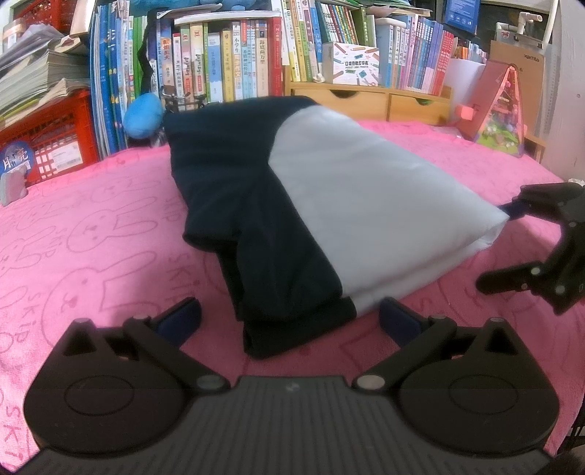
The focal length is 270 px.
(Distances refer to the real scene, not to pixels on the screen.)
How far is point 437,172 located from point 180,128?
0.243m

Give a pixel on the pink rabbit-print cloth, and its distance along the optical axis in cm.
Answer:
(91, 234), 20.8 cm

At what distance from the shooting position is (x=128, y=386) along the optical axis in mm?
50

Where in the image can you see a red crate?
(48, 146)

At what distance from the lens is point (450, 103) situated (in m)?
0.593

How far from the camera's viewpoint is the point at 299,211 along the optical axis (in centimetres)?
15.7

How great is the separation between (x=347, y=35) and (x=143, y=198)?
22.01 inches

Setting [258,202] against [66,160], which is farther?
[66,160]

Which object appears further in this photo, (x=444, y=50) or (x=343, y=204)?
(x=444, y=50)

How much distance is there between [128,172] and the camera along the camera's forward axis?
327mm

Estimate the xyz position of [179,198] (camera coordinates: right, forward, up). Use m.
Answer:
(-0.114, 0.261, 0.038)

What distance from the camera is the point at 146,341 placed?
0.075 m

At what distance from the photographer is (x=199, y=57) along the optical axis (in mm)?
396

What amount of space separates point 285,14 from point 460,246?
0.549 metres

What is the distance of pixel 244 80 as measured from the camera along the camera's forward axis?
0.460 metres

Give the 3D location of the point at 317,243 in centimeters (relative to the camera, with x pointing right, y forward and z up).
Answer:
(1.4, 14.2, -0.4)

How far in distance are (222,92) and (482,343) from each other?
1.783 ft

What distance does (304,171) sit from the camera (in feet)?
0.615

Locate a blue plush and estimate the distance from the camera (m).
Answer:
(144,115), 0.354 m

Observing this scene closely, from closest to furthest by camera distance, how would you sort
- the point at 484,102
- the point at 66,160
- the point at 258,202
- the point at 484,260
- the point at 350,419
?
the point at 350,419
the point at 258,202
the point at 484,260
the point at 66,160
the point at 484,102

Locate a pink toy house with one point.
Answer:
(501, 110)
